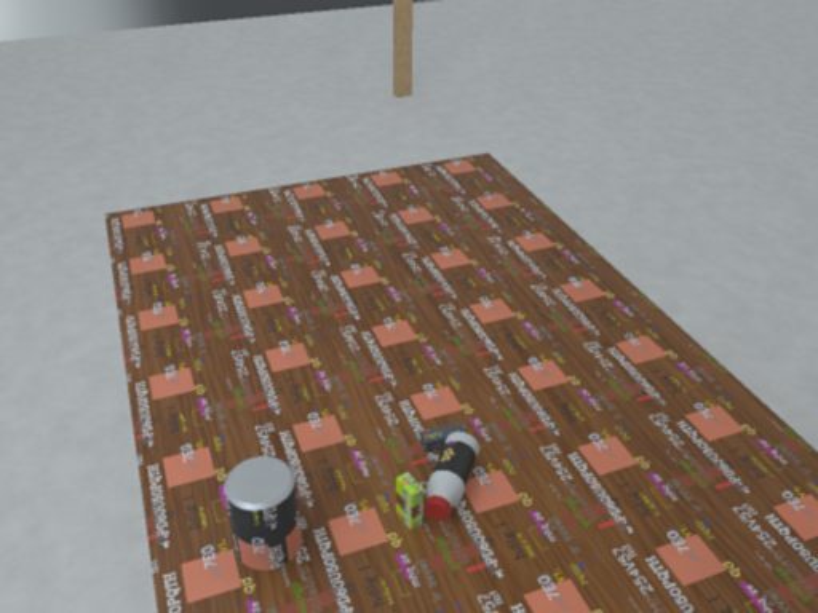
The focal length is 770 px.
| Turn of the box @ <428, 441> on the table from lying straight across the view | 17° |
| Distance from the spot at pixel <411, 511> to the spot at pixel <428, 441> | 0.126 m |
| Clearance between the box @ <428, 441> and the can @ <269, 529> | 0.194 m |
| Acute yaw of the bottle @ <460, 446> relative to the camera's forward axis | 19° |
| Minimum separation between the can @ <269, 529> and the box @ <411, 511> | 0.115 m |
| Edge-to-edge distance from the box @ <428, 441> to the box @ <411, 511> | 0.090 m |
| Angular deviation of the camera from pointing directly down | 54° |
